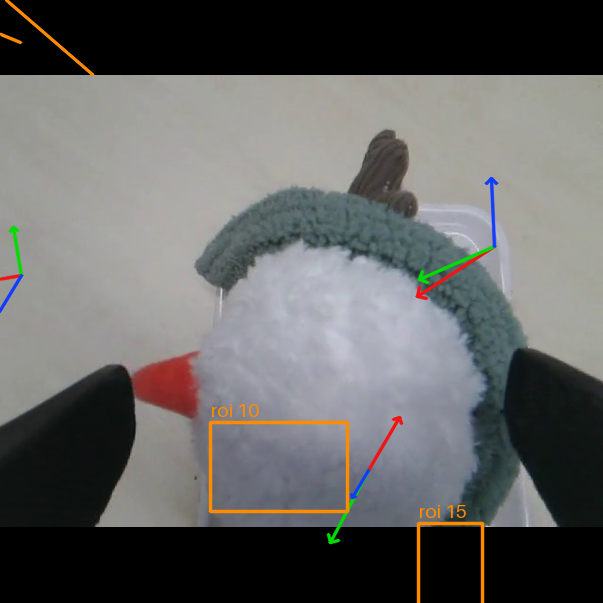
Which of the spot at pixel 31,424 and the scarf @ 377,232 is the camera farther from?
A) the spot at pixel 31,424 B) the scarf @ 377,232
B
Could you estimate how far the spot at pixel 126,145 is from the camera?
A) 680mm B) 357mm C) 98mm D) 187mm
B
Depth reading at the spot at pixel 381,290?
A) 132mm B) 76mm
A
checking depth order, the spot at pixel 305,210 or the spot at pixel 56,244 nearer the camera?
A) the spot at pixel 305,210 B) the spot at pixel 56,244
A
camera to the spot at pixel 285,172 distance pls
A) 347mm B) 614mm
A
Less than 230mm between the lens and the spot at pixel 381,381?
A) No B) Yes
B
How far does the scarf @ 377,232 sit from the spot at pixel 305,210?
30mm
